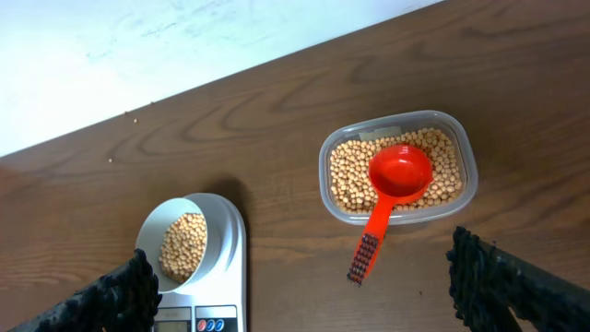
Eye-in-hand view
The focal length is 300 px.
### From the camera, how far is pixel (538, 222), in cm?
About 31 cm.

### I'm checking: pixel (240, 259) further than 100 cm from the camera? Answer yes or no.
No.

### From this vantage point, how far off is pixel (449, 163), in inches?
About 13 in.

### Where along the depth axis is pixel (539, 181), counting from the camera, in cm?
About 33 cm.

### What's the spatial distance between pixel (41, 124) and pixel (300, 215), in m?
About 0.67 m.

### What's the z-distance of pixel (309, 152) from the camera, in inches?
About 18 in.

